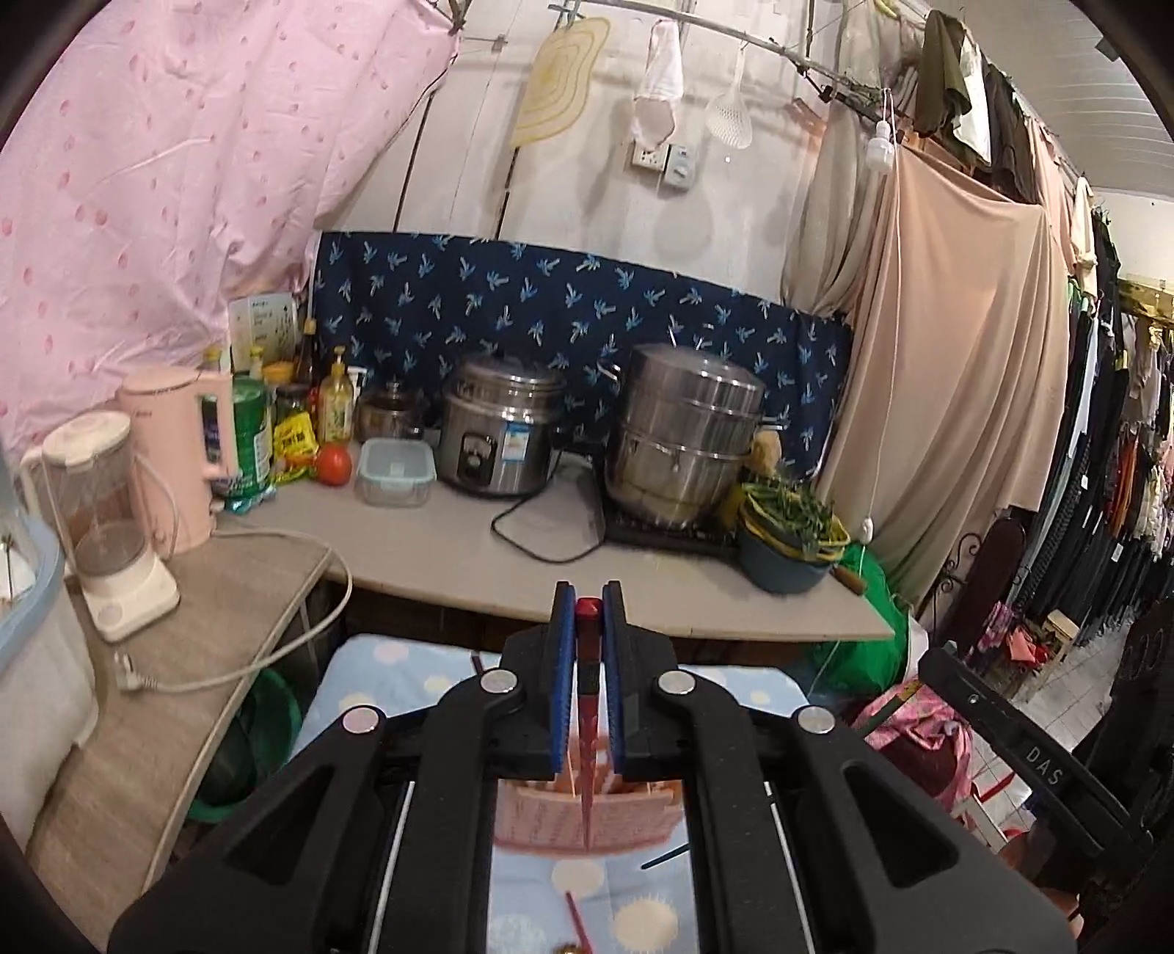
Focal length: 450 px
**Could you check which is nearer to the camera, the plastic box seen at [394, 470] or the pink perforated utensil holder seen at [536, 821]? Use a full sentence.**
Of the plastic box seen at [394, 470] and the pink perforated utensil holder seen at [536, 821], the camera is closer to the pink perforated utensil holder.

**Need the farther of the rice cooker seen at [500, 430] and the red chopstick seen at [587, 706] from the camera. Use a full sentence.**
Of the rice cooker seen at [500, 430] and the red chopstick seen at [587, 706], the more remote from the camera is the rice cooker.

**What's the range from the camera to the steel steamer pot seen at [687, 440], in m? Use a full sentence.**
The distance from the camera to the steel steamer pot seen at [687, 440] is 0.778 m.

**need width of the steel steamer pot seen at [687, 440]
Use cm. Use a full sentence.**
The steel steamer pot seen at [687, 440] measures 25.6 cm across.

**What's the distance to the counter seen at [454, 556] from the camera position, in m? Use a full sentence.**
In camera coordinates, the counter seen at [454, 556] has a depth of 0.696 m.

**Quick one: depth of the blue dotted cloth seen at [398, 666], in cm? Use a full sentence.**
The camera is separated from the blue dotted cloth seen at [398, 666] by 50.7 cm.

